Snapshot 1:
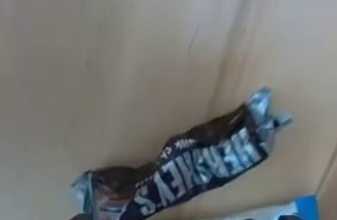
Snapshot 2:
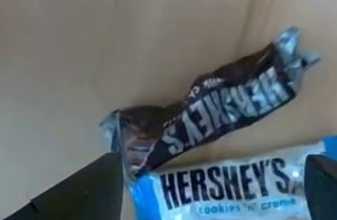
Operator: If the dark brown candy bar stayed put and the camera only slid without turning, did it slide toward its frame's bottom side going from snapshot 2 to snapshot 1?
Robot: No
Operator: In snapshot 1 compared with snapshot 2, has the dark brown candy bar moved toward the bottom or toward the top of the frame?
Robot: Toward the bottom
